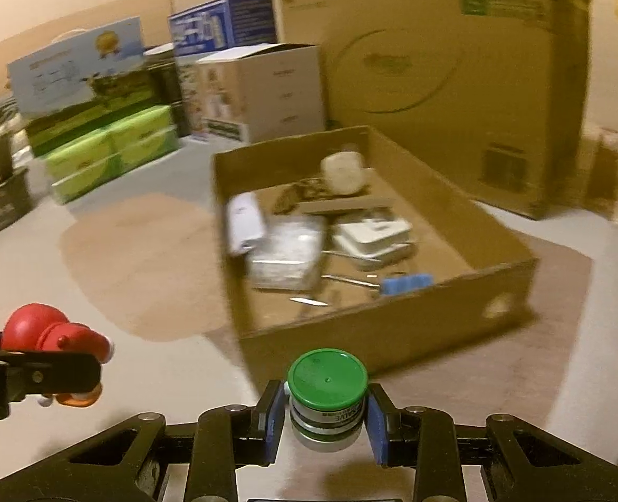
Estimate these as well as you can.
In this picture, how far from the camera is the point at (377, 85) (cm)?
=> I'd estimate 47.4 cm.
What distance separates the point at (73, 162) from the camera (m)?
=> 0.604 m from the camera.
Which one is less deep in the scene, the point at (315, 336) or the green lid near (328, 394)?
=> The green lid near (328, 394) sits closer.
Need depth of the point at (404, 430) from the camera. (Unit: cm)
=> Roughly 9.1 cm from the viewpoint.
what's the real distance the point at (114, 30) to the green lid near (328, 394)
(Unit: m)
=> Estimated: 0.787 m.
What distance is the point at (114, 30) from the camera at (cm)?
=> It's 61.1 cm away.
